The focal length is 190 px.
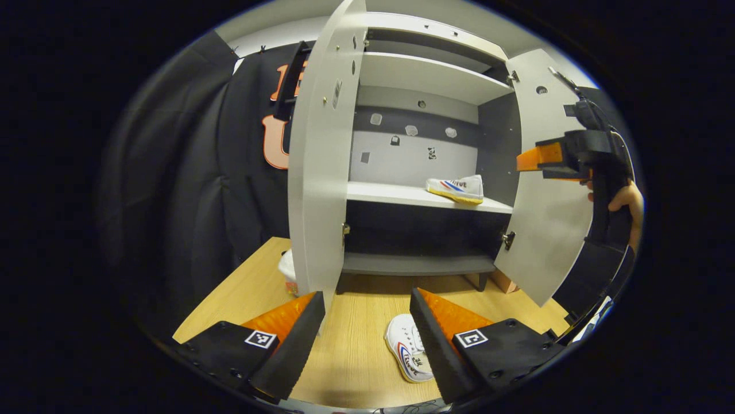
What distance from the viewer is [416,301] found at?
126 millimetres

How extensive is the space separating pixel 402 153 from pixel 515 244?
1.773 ft

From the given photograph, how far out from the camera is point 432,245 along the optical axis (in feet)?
1.93

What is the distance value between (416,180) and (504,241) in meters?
0.42

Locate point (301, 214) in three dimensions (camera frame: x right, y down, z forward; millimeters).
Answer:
(-60, 6, 160)

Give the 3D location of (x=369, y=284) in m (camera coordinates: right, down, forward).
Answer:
(0.010, 0.281, 0.553)

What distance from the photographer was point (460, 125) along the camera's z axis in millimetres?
628

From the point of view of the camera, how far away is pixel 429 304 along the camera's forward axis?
115 mm

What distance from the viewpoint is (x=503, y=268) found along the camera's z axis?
1.321ft

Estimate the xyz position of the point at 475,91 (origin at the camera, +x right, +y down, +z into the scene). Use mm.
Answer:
(391, -478, 437)

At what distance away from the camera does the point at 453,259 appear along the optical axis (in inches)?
19.49

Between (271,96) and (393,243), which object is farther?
(271,96)

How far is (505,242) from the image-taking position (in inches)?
16.58

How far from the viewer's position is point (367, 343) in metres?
0.32

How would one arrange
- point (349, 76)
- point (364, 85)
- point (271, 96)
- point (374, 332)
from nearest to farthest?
point (349, 76) < point (374, 332) < point (364, 85) < point (271, 96)

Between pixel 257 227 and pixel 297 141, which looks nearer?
pixel 297 141

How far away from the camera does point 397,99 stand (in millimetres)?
608

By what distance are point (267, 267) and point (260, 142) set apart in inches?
27.62

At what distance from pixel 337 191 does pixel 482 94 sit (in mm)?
660

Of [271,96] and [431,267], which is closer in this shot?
[431,267]

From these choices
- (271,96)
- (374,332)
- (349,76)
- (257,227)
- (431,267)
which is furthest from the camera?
(257,227)

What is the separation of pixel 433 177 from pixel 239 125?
3.367 ft

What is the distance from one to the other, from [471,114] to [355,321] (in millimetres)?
959
